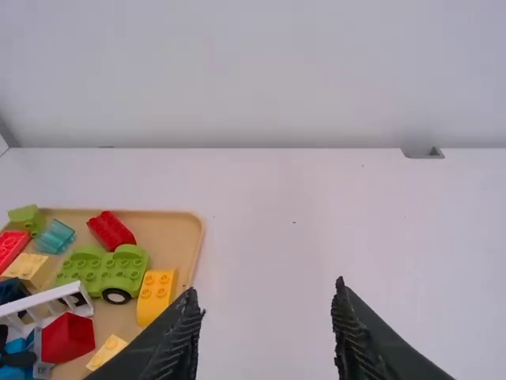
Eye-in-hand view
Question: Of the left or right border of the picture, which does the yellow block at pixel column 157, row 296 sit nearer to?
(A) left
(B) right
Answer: A

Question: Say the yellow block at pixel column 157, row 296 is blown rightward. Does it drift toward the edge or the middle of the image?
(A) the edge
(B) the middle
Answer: B

